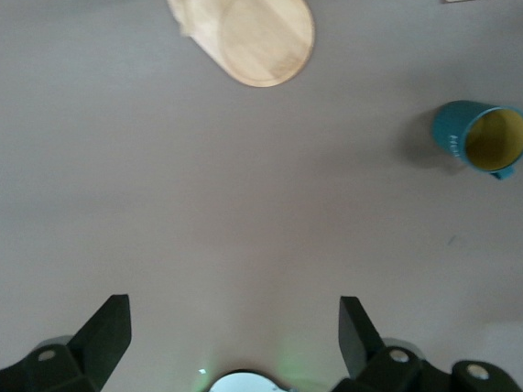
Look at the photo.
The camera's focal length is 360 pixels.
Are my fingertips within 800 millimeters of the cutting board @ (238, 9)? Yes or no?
yes
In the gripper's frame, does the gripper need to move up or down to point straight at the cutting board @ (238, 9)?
up
